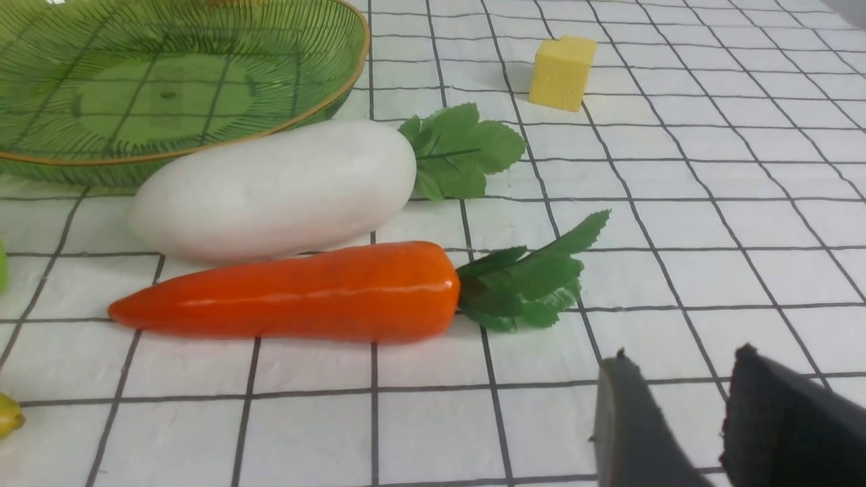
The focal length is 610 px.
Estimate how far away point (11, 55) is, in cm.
39.7
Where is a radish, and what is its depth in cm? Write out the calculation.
Position in the image: (277, 189)
Endpoints: (133, 231), (415, 164)
Span in the image = √((415 − 133)² + (231 − 164)²) = 290 px
True span ≈ 13.2 cm
Distance from the camera = focal length × true span / span in the image = 610 × 13.2 / 290 = 27.8 cm
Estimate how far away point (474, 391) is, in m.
0.26
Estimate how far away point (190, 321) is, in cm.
25.3
